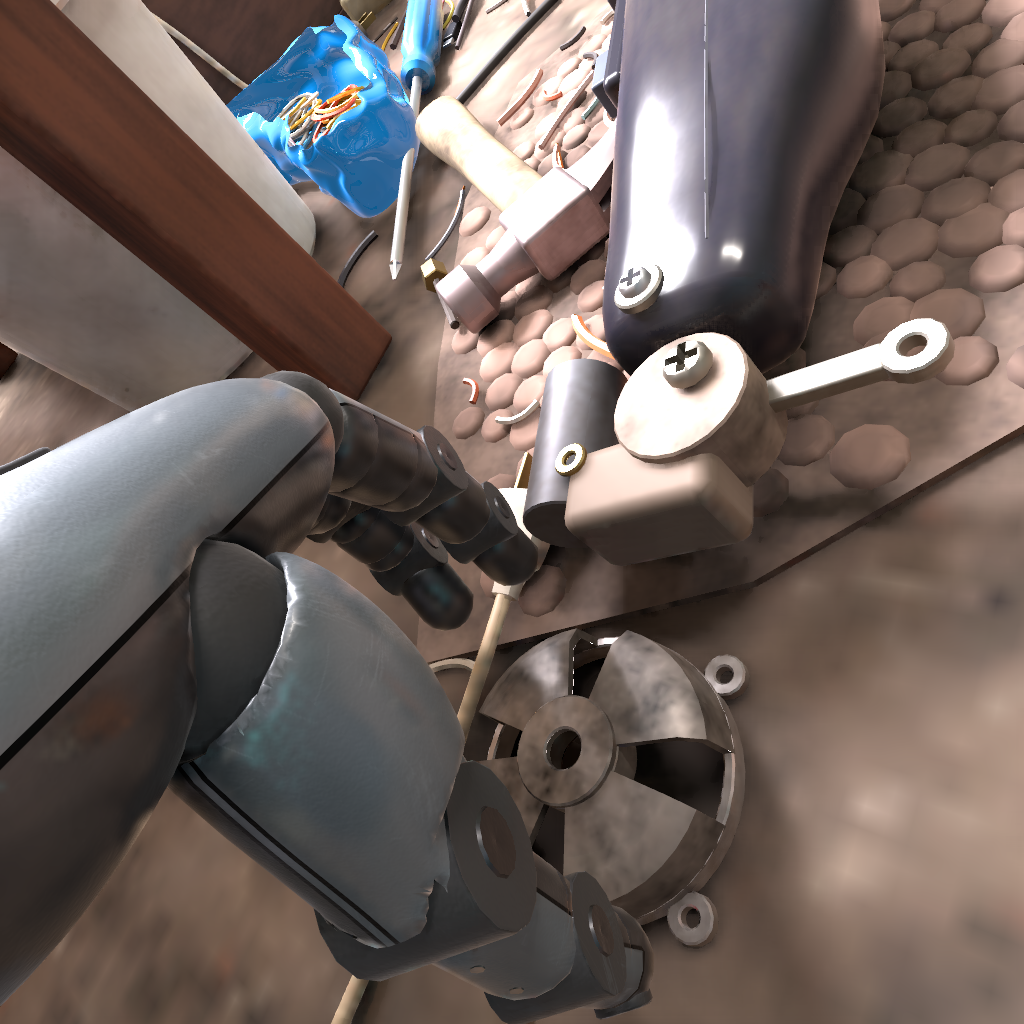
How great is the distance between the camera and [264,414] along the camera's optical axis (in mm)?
110

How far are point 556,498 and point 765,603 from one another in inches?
2.46

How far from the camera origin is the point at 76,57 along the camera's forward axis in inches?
10.73

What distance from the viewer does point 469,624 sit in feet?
0.854

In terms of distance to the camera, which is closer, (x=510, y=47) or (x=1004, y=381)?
(x=1004, y=381)

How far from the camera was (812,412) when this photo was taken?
22.6 cm

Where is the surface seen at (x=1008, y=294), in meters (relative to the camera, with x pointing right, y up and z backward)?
(0.134, 0.058, -0.210)

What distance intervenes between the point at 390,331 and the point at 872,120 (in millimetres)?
233

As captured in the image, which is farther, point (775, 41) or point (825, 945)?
point (775, 41)

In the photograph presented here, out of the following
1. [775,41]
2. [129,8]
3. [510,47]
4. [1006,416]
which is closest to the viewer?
[1006,416]

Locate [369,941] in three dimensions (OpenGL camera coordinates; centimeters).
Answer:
(-1.8, -5.4, -9.7)

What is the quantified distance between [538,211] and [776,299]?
0.144m

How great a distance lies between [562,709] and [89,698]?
0.145 metres

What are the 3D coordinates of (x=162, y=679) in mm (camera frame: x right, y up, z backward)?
(-32, -15, -71)

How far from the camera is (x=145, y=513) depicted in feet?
0.261

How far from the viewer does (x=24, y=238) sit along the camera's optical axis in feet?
1.258

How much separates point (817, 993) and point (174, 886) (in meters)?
0.224

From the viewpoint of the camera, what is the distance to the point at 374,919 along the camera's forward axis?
0.094 m

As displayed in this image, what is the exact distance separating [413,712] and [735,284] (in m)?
0.148

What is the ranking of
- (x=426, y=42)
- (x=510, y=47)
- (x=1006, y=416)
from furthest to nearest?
1. (x=426, y=42)
2. (x=510, y=47)
3. (x=1006, y=416)

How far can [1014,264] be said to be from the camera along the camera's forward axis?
8.29 inches

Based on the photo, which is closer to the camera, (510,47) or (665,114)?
(665,114)

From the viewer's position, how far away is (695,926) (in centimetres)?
17.9
